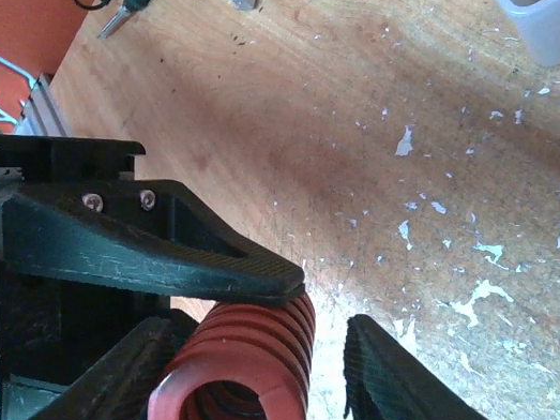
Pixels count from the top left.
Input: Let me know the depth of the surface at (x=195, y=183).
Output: about 35.5 cm
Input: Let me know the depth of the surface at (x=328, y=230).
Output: about 27.3 cm
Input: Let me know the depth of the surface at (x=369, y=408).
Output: about 8.3 cm
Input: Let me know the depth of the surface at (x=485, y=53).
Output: about 23.2 cm
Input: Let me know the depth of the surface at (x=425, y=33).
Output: about 25.4 cm
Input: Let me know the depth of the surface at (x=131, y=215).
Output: about 13.0 cm
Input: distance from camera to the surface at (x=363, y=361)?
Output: about 8.4 cm
